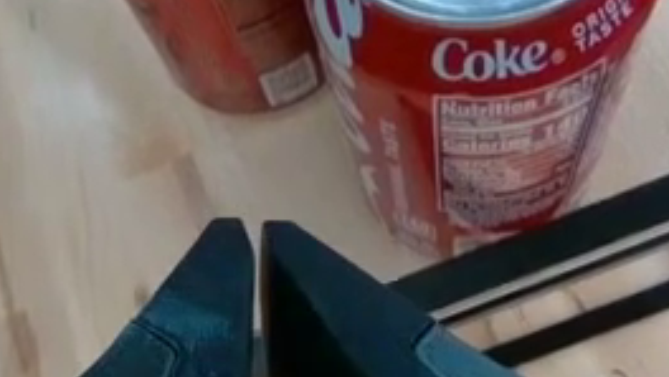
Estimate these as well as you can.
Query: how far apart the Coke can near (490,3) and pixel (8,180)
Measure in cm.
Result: They're about 36.7 cm apart.
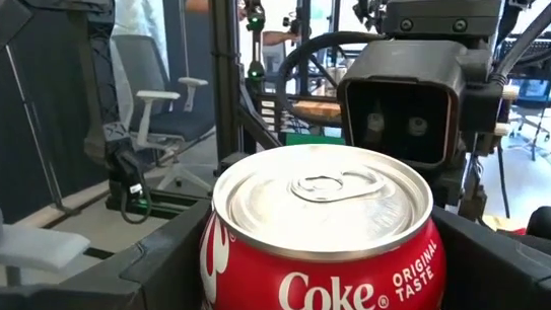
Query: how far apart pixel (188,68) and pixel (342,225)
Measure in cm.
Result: They're about 326.4 cm apart.
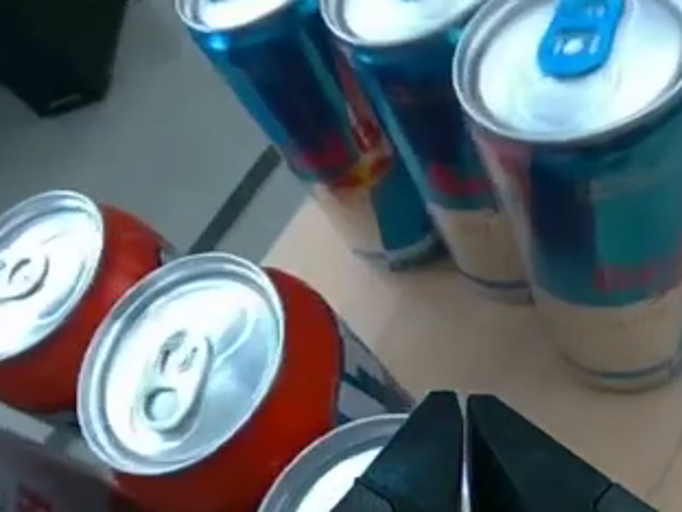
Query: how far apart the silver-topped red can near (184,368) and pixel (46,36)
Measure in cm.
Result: They're about 225.5 cm apart.
